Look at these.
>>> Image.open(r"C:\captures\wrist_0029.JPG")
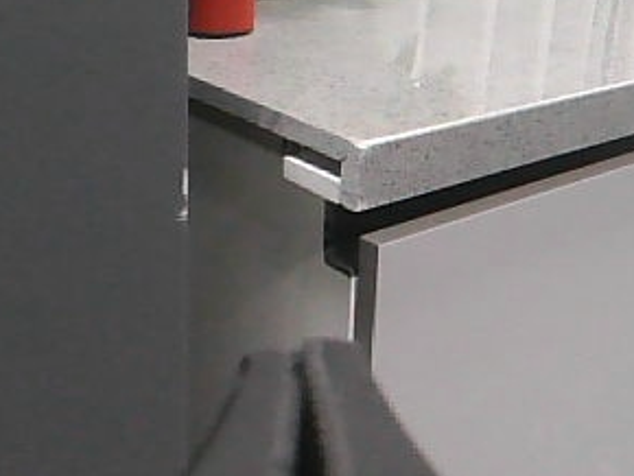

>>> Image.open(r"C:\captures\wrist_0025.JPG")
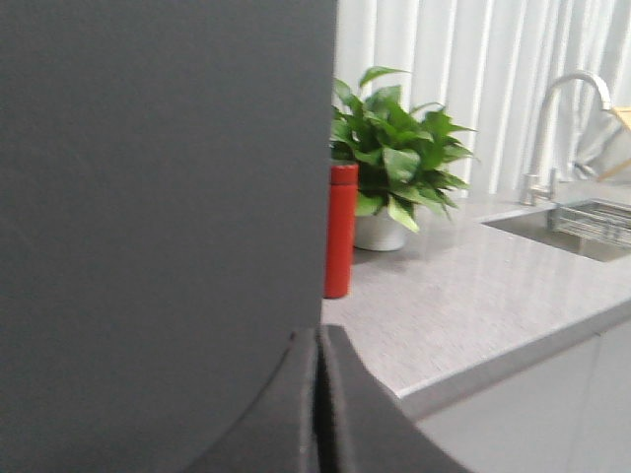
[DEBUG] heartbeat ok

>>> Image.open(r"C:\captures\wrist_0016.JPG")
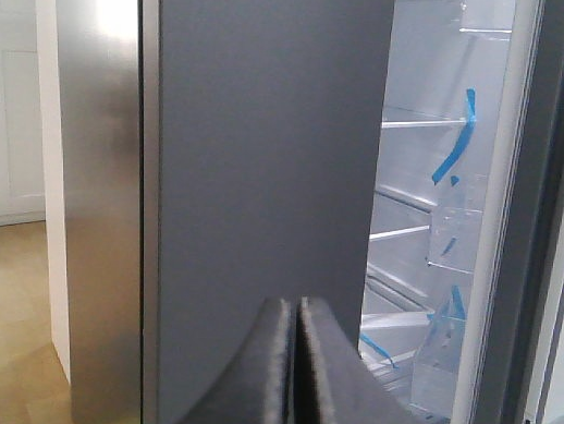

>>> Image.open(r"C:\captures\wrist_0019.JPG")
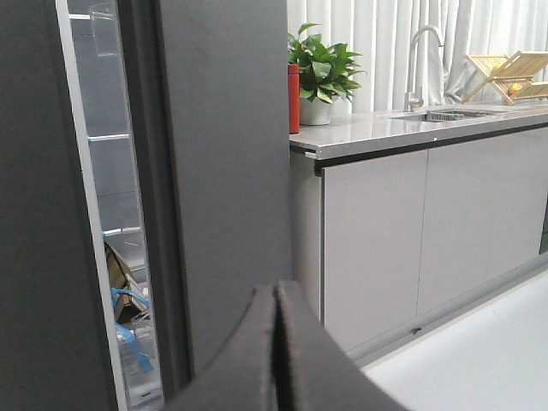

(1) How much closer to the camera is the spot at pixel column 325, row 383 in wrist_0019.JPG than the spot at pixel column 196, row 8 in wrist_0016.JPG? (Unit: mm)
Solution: 537 mm
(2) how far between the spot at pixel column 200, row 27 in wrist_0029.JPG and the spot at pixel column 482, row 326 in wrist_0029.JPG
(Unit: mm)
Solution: 326 mm
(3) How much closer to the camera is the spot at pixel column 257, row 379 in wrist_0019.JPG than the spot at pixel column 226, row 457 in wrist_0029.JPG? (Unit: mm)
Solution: 20 mm
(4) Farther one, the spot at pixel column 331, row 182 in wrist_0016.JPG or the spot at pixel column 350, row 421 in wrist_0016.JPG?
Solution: The spot at pixel column 331, row 182 in wrist_0016.JPG
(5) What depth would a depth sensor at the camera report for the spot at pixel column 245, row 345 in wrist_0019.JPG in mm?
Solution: 80 mm
